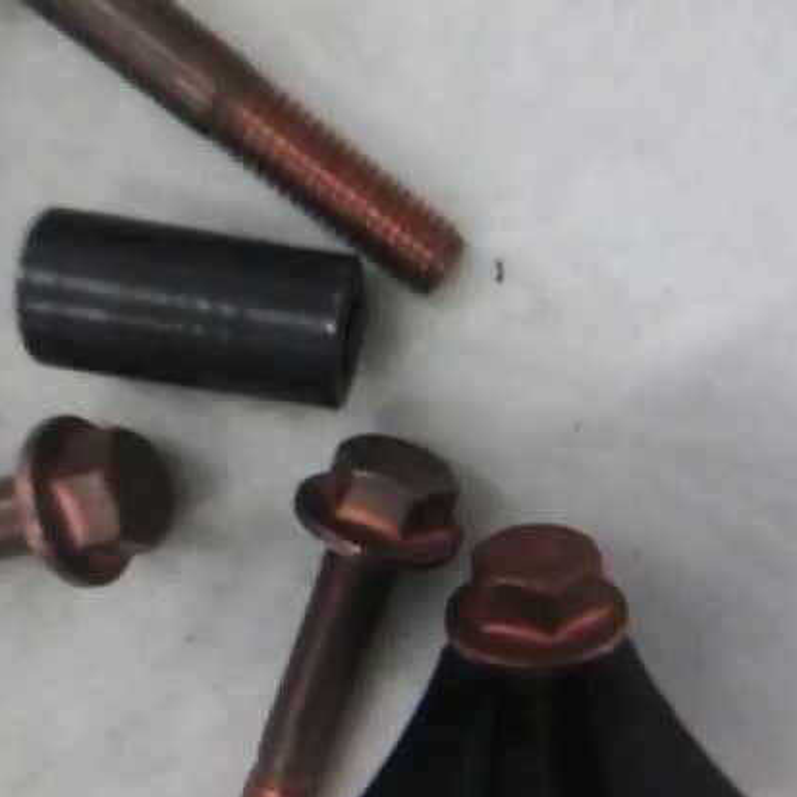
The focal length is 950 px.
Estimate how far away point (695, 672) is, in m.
0.129
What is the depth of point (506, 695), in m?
0.097
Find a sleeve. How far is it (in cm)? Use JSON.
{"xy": [190, 307], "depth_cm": 9.8}
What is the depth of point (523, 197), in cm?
10.8
